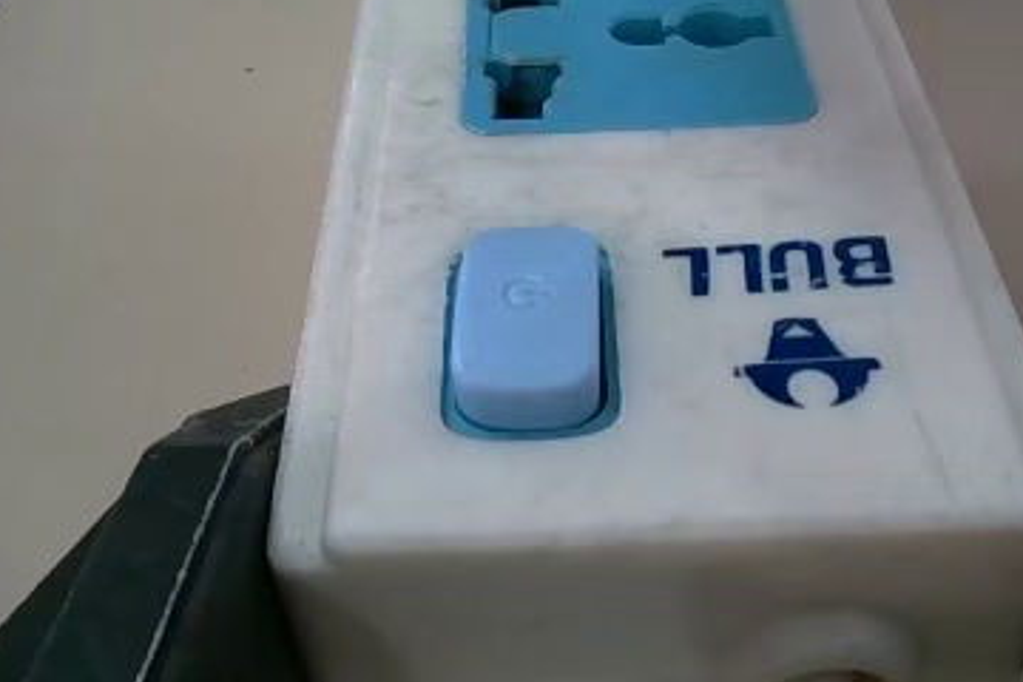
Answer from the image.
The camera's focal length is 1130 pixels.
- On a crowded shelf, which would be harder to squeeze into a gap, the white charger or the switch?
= the white charger
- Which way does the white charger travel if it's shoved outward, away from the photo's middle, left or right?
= right
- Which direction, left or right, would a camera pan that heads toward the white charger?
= right
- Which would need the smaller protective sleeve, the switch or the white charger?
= the switch
